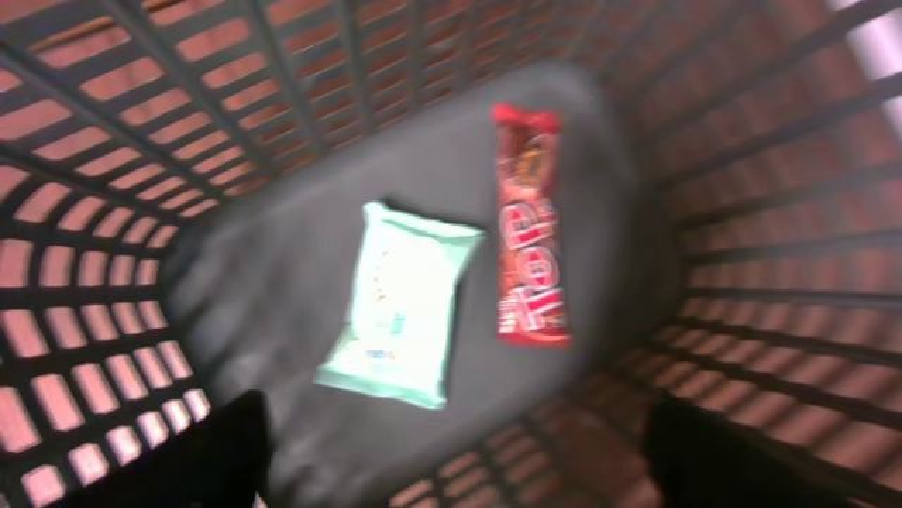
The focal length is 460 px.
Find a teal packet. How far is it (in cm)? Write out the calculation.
Pixel: (386, 360)
Endpoints: (378, 396), (419, 217)
Apparent span = √((419 - 378)² + (396 - 217)²) = 184 px
Physical span ≈ 13.2 cm
Depth = focal length × physical span / apparent span = 460 × 13.2 / 184 = 33.0 cm
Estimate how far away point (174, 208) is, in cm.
27.9
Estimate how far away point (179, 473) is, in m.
0.067
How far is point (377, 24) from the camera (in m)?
0.210
